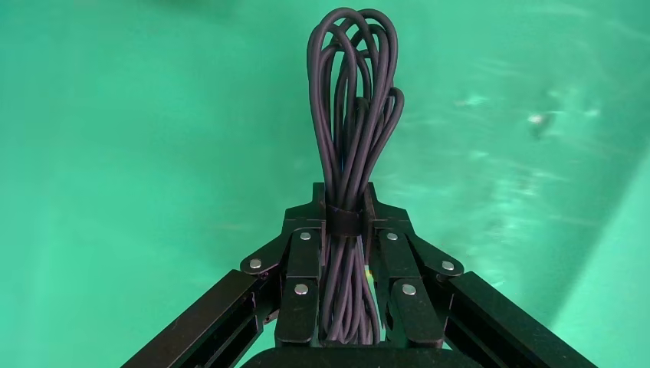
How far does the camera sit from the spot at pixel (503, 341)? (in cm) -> 8.4 cm
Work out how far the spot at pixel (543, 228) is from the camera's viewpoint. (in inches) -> 7.1 in
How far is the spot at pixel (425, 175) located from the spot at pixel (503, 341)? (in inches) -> 4.4 in
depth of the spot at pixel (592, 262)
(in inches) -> 7.1 in
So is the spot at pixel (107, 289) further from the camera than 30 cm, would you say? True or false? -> false
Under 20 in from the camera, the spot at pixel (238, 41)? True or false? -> true
